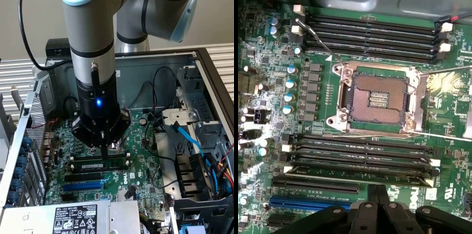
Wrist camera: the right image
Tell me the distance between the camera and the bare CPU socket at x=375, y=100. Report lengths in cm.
20.7 cm.

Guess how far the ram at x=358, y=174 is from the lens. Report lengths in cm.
19.1 cm.

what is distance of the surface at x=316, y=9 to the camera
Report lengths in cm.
20.6 cm.

